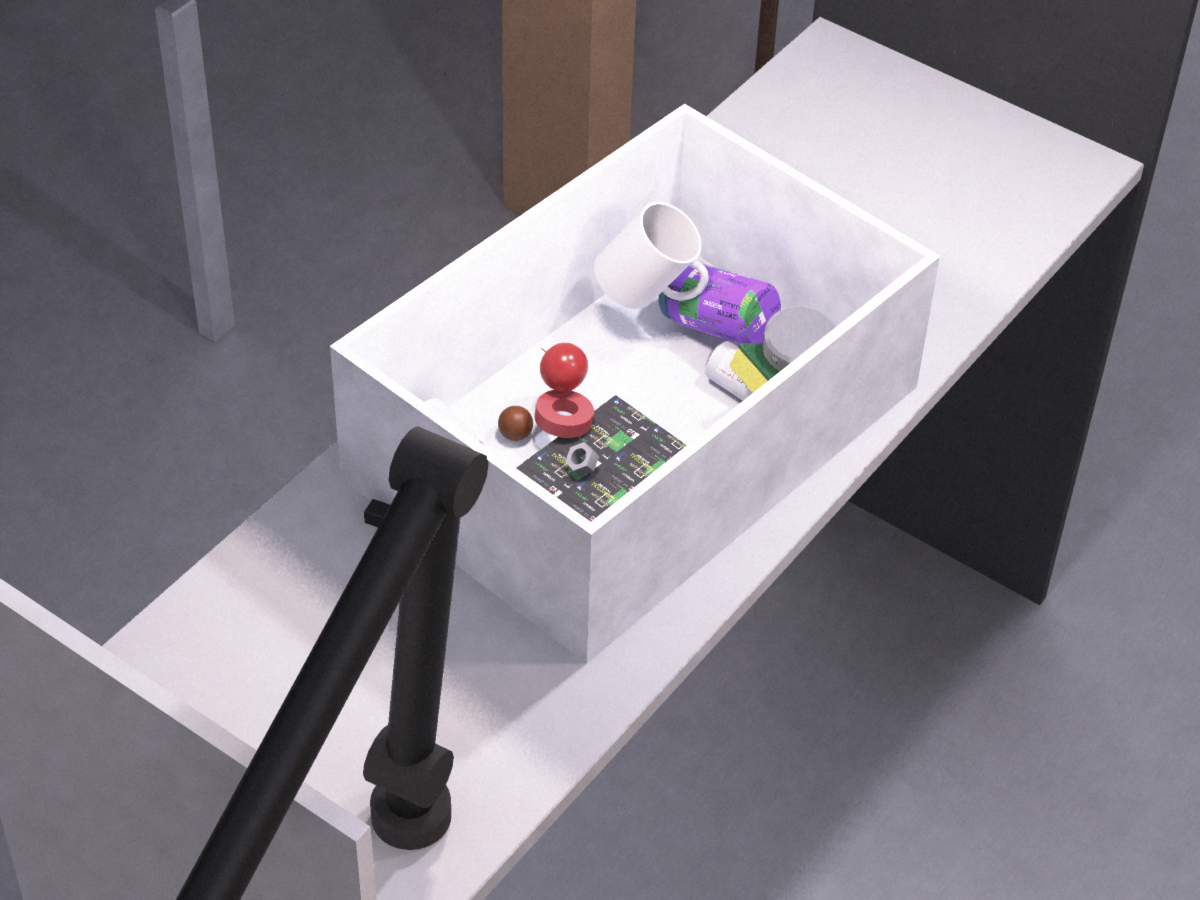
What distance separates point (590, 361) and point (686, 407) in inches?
5.53

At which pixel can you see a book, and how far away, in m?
(617, 464), 2.829 m

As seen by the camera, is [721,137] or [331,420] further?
[331,420]

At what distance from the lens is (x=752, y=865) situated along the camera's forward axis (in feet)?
11.820

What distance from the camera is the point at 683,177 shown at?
305.0cm

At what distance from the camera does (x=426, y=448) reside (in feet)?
7.210

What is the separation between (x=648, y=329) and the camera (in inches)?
118.98

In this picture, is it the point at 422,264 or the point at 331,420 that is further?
the point at 422,264

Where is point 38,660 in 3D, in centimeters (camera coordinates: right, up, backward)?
(-54.6, -20.5, -232.9)

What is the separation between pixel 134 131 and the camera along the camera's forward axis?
4725 millimetres

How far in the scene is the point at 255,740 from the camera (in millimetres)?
2580

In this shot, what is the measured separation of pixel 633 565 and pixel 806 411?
0.296 meters

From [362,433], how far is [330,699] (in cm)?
66.6

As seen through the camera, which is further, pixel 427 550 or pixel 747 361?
pixel 747 361

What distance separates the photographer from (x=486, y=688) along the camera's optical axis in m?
2.635

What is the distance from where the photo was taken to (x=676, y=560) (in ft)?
8.852

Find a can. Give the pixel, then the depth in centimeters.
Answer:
[793, 334], 281.2 centimeters

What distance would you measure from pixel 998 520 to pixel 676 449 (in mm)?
1194

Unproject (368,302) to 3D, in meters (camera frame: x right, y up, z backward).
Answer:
(-0.427, 0.272, -4.412)
